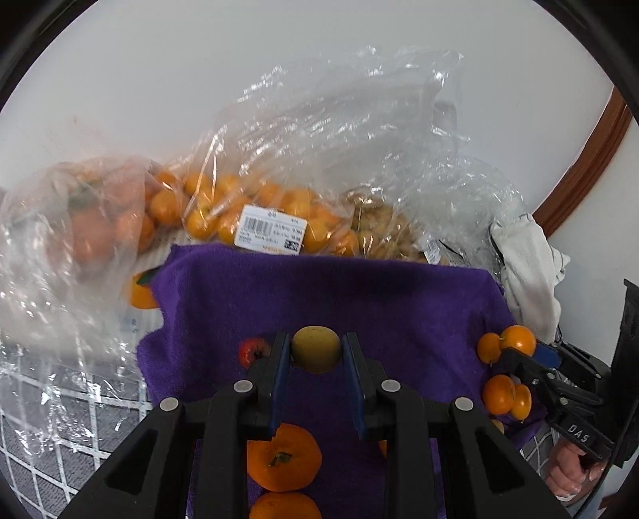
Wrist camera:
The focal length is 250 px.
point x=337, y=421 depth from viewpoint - 5.7 inches
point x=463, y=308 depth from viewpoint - 9.8 inches
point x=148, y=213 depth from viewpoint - 7.1 inches
